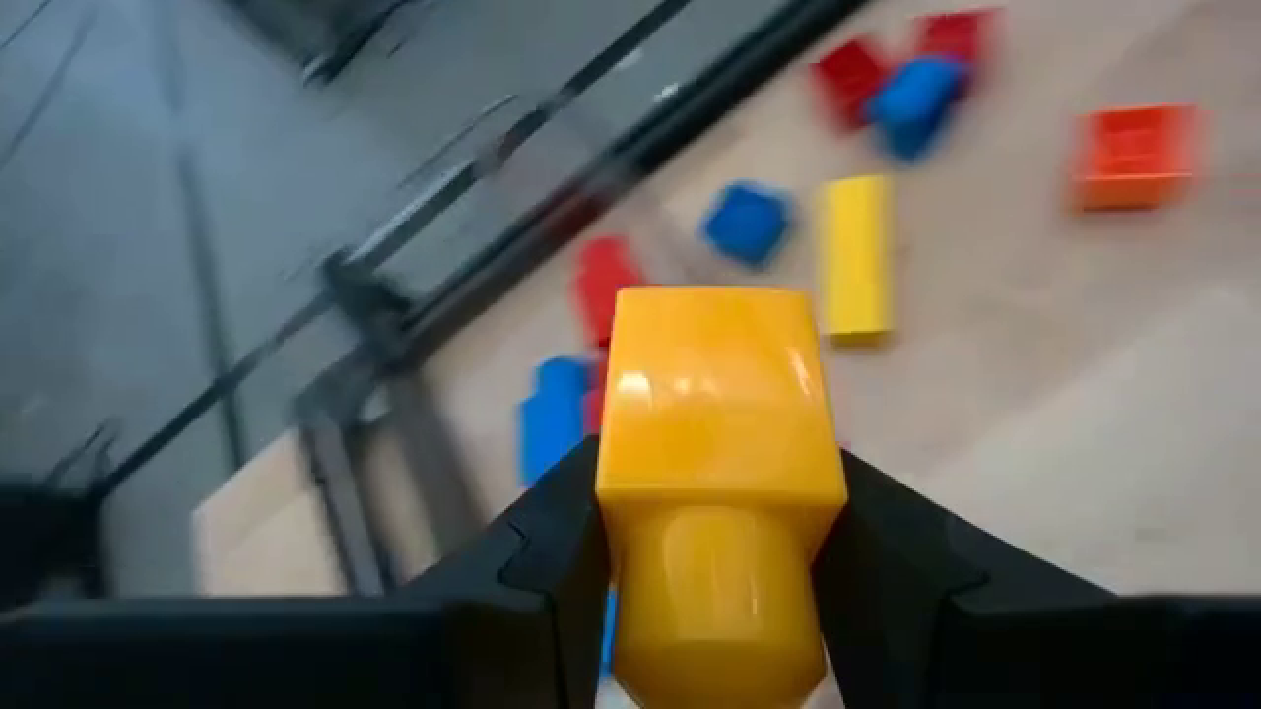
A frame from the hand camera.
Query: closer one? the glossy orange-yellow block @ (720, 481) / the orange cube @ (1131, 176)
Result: the glossy orange-yellow block
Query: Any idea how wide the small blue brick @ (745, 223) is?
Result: about 34 mm
